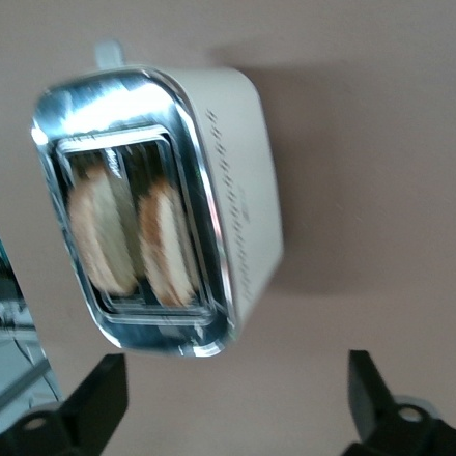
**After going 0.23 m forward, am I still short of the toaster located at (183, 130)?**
No.

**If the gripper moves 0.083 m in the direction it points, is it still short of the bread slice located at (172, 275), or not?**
Yes.

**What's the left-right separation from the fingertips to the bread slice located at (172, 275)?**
0.061 m to the left.

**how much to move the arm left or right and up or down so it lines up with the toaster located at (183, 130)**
0.048 m to the left, then 0.110 m up.

